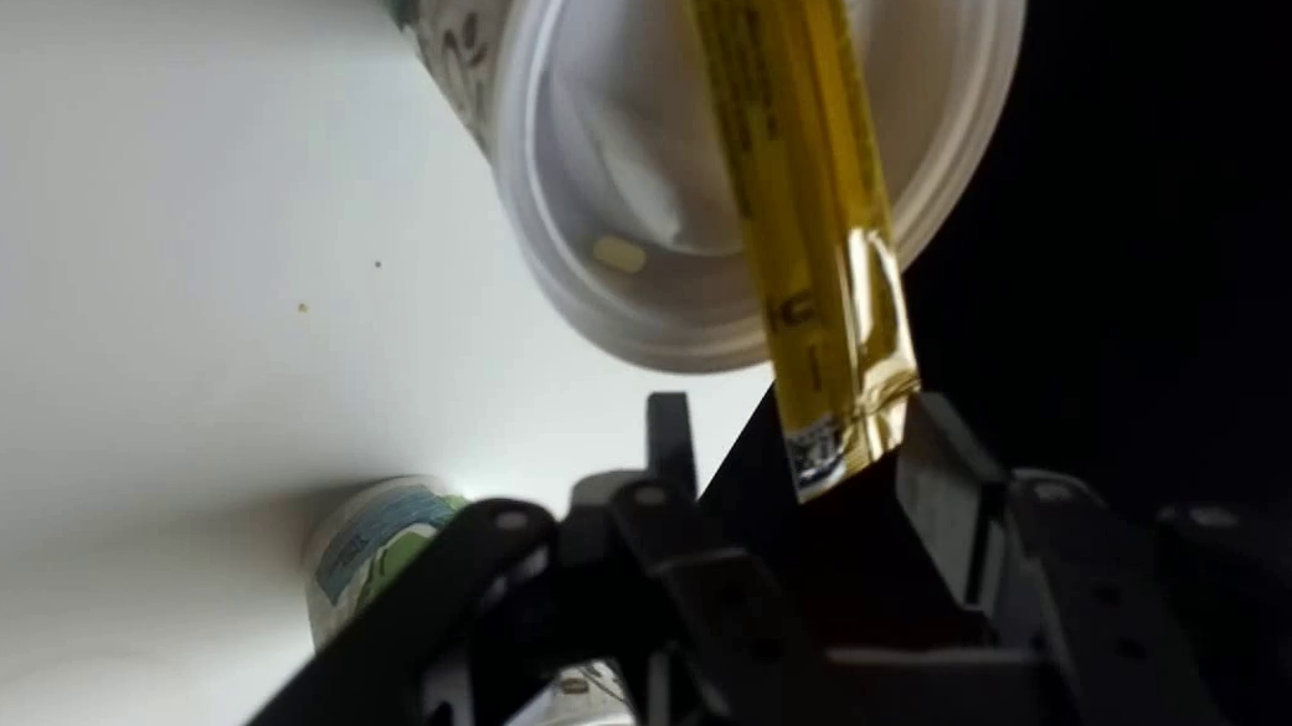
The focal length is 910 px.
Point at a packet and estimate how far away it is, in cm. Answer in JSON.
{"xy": [791, 152], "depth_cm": 13.9}
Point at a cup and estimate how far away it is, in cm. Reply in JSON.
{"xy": [623, 305], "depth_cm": 14.3}
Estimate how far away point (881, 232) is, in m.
0.147
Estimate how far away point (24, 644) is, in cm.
25.6
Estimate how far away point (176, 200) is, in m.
0.215
